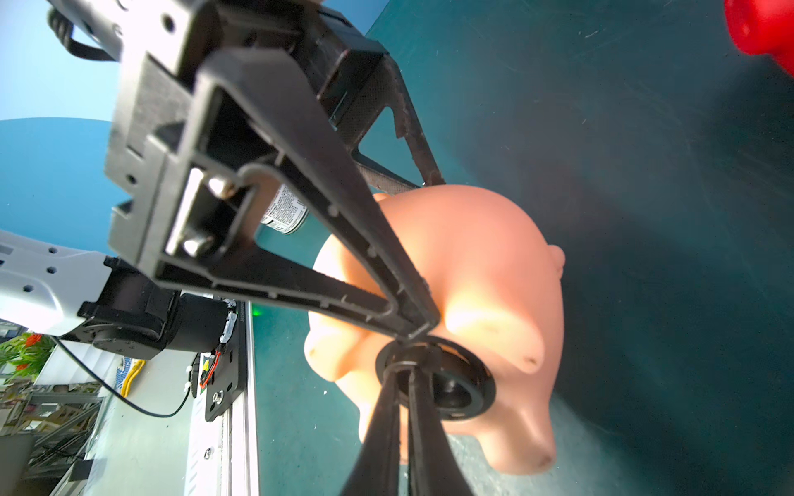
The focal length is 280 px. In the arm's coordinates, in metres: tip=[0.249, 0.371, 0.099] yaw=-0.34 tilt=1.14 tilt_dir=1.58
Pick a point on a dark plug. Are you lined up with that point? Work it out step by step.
Dark plug: at (459, 394)
Going straight down, the gripper lands at: (492, 407)
Offset right in the image ≈ 0.016 m, ignoring height (the point only appears left of the landing spot because of the viewpoint)
Offset up in the image ≈ 0.000 m
Image right, in the arm's axes = (cos(yaw), sin(yaw)) = (cos(-0.34), sin(-0.34)) = (0.943, -0.333)
Image up, in the arm's axes = (-sin(yaw), cos(yaw)) = (0.333, 0.943)
Move = offset right · image right + offset up · image up = 0.016 · (0.943, -0.333) + 0.000 · (0.333, 0.943) = (0.015, -0.005) m
Target = tip + move = (0.249, 0.371) + (0.015, -0.005) = (0.264, 0.366) m
Length of the move = √(0.015² + (-0.005)²) = 0.016 m
Lined up (within 0.02 m)? 0.016 < 0.02, so yes
